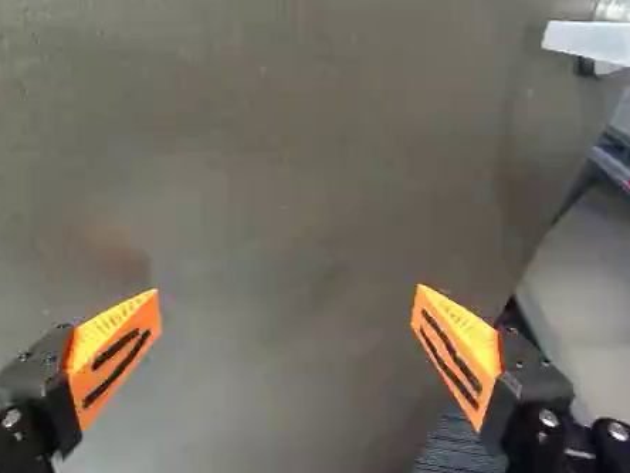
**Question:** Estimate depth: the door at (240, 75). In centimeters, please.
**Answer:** 14.4 cm

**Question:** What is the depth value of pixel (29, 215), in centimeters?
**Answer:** 12.9 cm

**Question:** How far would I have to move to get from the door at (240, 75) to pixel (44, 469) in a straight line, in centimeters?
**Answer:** 15.1 cm

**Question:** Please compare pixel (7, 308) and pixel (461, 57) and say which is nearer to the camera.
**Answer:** pixel (7, 308)

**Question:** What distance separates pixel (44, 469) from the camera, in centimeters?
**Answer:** 8.5 cm

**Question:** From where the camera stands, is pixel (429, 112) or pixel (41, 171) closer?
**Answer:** pixel (41, 171)

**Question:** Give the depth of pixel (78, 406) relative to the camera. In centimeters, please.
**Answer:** 11.6 cm

